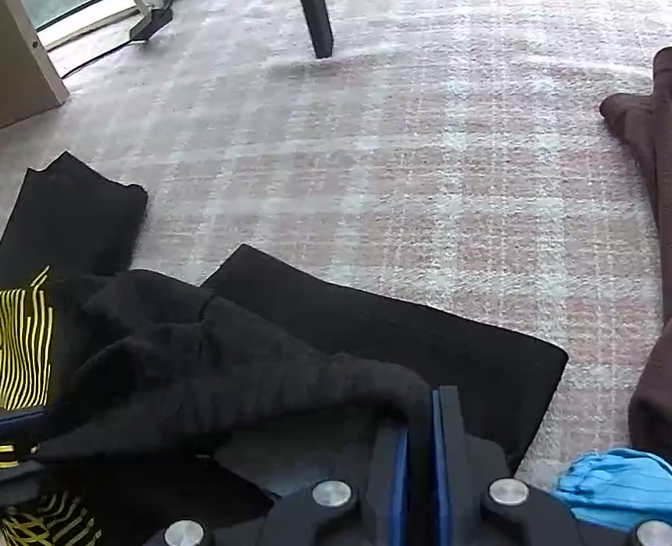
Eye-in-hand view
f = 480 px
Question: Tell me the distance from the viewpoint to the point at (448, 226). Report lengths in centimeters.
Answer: 21.6 centimeters

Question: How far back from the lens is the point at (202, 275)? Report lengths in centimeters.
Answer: 25.4 centimeters

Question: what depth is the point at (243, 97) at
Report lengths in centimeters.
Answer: 31.0 centimeters

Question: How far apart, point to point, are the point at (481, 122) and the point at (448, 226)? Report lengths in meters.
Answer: 0.066 meters

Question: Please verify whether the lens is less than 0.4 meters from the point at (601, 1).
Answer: yep

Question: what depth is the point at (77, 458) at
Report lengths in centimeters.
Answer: 15.0 centimeters

